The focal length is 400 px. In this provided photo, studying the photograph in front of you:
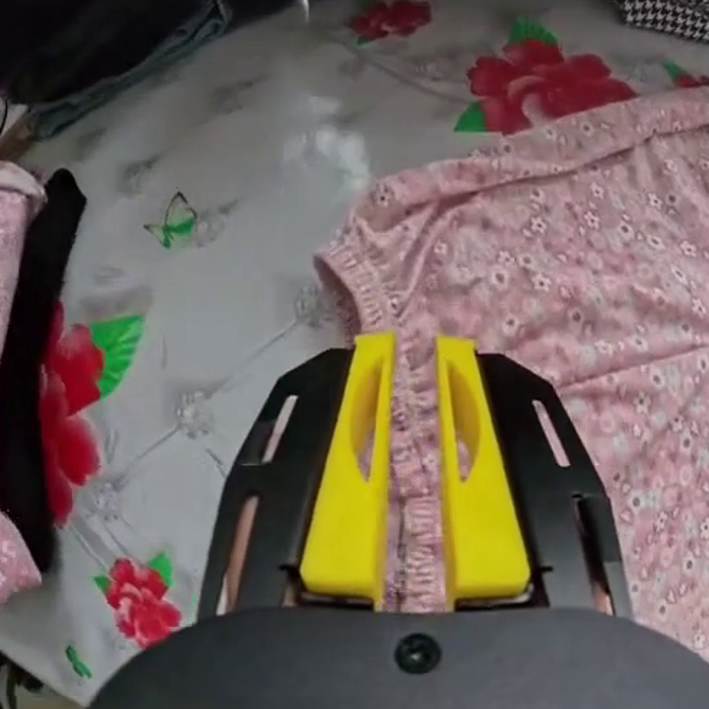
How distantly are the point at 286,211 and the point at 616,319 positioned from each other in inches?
9.25

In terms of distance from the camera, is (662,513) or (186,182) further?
(186,182)

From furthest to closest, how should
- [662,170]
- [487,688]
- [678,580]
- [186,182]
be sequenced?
[186,182], [662,170], [678,580], [487,688]

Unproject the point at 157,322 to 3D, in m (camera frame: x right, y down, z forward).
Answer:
(-0.147, -0.023, 0.287)

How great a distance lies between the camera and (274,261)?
0.273 metres

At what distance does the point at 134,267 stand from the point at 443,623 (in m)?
0.332

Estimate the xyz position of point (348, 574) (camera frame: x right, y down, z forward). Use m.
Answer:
(-0.002, 0.037, 0.064)

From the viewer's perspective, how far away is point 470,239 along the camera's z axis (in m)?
0.242

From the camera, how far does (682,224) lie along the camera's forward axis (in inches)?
8.37

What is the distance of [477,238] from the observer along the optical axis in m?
0.242

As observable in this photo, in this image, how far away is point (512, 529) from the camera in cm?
6.6

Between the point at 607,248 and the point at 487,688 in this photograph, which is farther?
the point at 607,248

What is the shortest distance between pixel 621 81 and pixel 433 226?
0.729 ft

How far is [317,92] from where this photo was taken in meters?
0.296

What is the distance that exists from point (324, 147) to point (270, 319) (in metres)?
0.135

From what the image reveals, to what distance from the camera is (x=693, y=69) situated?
0.225 metres

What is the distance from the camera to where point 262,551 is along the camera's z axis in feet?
0.225

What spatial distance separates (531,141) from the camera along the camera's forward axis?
0.789 feet

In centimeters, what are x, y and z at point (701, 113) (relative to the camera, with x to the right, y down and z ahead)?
(27.4, -20.0, 21.2)

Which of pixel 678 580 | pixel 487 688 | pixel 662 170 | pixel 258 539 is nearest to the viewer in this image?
pixel 487 688

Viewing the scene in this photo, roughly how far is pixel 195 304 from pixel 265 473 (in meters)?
0.229

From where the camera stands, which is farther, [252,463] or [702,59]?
[702,59]

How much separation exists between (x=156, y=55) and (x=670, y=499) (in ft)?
1.950
